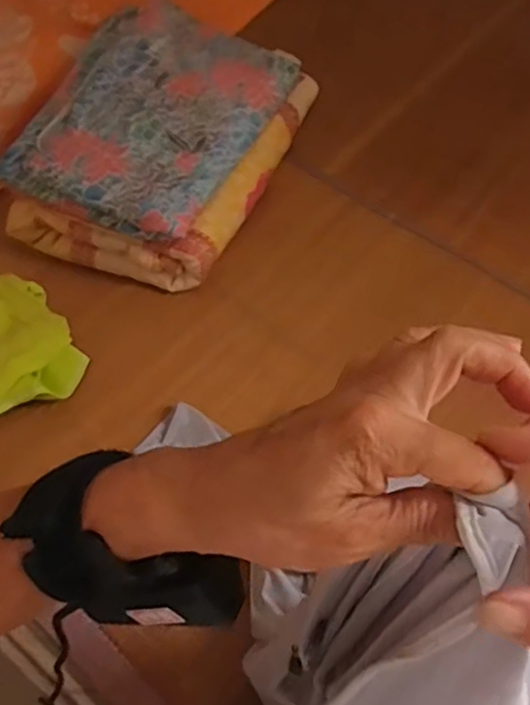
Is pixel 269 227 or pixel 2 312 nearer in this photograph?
pixel 2 312

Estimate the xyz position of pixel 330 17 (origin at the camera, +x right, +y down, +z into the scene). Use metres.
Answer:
(0.120, -0.617, 1.265)

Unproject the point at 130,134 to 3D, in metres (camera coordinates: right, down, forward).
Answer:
(-0.181, -0.294, 0.921)

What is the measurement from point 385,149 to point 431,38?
0.975ft

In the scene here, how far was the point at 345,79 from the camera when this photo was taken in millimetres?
1172

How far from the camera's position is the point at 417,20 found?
125.8 cm

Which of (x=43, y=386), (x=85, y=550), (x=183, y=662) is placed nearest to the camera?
(x=85, y=550)

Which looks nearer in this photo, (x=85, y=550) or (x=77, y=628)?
(x=85, y=550)

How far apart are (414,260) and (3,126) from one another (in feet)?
2.119

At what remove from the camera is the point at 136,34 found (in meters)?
0.983

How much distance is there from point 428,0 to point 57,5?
0.675 metres

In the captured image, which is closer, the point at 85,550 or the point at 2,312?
the point at 85,550

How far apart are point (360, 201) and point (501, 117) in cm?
31.4

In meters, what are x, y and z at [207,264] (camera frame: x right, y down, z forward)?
(-0.077, -0.119, 0.925)

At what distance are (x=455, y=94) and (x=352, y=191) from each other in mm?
297

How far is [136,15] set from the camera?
100.3 centimetres

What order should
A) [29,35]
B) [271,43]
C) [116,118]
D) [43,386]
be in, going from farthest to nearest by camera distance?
[271,43] → [29,35] → [116,118] → [43,386]

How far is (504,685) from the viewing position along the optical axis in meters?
0.287

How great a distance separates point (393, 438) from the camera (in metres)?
0.232

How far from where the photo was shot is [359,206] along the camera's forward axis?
1.022m

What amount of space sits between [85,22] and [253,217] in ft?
1.628

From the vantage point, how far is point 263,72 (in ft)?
3.313

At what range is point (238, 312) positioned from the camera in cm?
94.0
